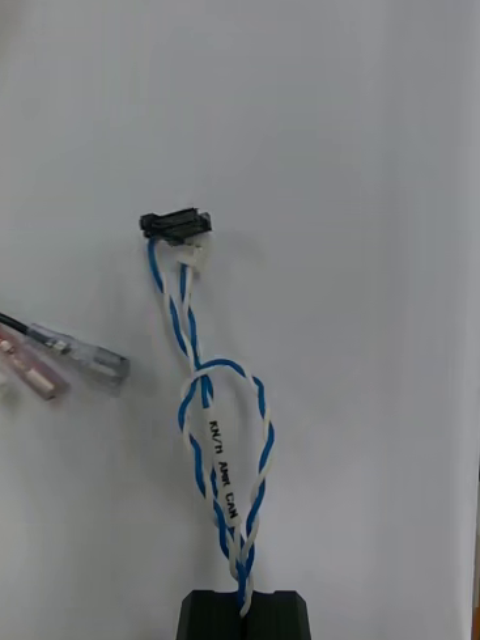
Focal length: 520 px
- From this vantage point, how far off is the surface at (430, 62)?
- Its depth is about 11 centimeters.
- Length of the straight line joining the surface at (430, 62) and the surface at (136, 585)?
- They're about 14 centimeters apart.
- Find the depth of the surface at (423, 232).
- It's roughly 11 centimeters from the lens.
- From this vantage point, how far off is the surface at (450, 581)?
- 13 centimeters or so.
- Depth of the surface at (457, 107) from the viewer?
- The depth is 11 centimeters.
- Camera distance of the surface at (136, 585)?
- The camera is 13 centimeters from the surface at (136, 585).
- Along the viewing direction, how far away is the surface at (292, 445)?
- About 12 centimeters.
